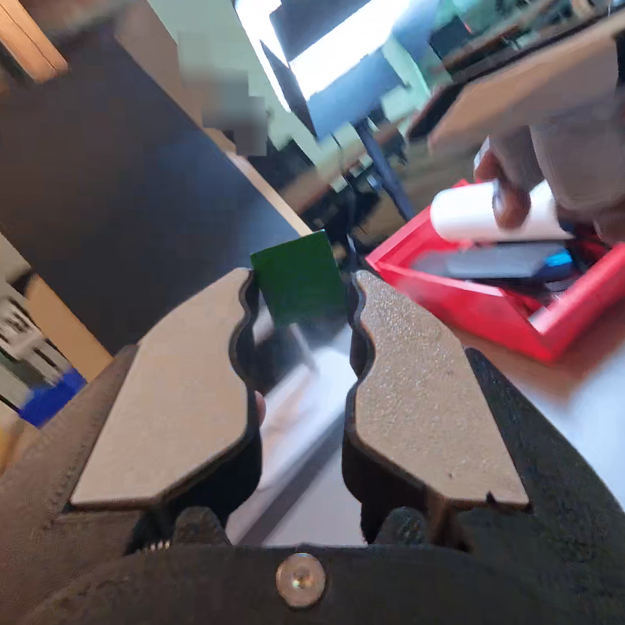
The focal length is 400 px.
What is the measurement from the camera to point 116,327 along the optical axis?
488 millimetres

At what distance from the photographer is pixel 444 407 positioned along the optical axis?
0.261ft

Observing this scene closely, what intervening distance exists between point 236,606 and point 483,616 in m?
0.029

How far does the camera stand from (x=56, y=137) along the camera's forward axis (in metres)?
0.521

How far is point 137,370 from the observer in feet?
0.282

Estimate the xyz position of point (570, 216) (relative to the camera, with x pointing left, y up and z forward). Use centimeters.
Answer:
(-26.5, 10.0, 42.4)

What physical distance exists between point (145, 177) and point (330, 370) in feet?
1.274

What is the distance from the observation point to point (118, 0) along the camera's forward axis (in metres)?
3.861

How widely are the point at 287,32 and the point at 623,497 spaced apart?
51.0 centimetres

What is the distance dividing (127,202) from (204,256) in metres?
0.123

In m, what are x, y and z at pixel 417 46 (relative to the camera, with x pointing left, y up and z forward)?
(-0.155, 0.398, 0.601)

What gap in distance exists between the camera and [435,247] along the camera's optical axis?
0.652 meters

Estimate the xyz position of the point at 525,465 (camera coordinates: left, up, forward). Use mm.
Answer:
(-36, -26, 70)

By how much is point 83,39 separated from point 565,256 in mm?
5615

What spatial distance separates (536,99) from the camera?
12.6cm

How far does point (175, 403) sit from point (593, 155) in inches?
6.07

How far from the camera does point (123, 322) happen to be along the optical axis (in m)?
0.491

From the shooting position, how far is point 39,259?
1.588 feet
